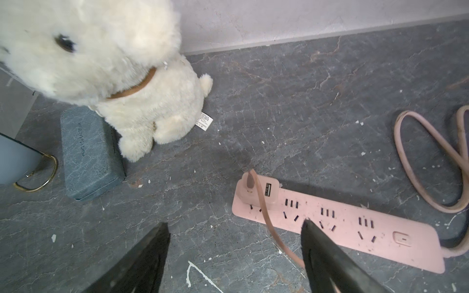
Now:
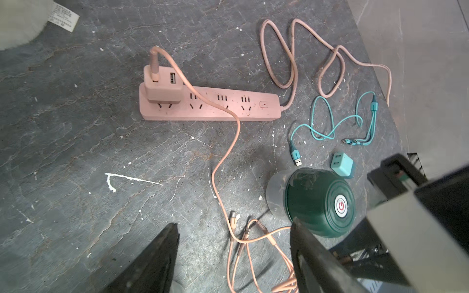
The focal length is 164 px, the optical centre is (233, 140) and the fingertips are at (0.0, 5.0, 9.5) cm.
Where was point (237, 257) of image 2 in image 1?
out of view
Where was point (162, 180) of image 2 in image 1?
out of view
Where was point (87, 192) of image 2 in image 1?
[170, 275]
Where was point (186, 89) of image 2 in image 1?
[282, 195]
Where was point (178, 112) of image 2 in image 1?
[269, 219]
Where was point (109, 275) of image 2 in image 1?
out of view
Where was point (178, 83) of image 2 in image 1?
[273, 197]
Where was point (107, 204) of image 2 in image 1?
out of view
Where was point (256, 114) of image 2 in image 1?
[386, 251]
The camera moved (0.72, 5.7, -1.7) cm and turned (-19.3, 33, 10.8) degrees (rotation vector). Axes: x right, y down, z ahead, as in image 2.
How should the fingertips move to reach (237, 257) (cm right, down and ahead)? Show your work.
Match in image 1: out of view, so can't triangulate
Estimated depth ≈ 25.8 cm
Right of the camera ≈ 0.5 cm
Down from the camera ≈ 17.3 cm
Offset = (right, down, depth) - fingertips = (0.5, 17.3, 25.8) - (0.0, 5.0, 9.5) = (0.5, 12.3, 16.3) cm
Would the fingertips close on that exact spot? no
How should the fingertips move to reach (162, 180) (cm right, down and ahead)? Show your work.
Match in image 1: out of view, so can't triangulate
Estimated depth ≈ 23.1 cm
Right of the camera ≈ -10.1 cm
Down from the camera ≈ 5.3 cm
Offset = (right, down, depth) - fingertips = (-10.1, 5.3, 23.1) - (0.0, 5.0, 9.5) = (-10.1, 0.3, 13.6) cm
Would the fingertips close on that exact spot? no
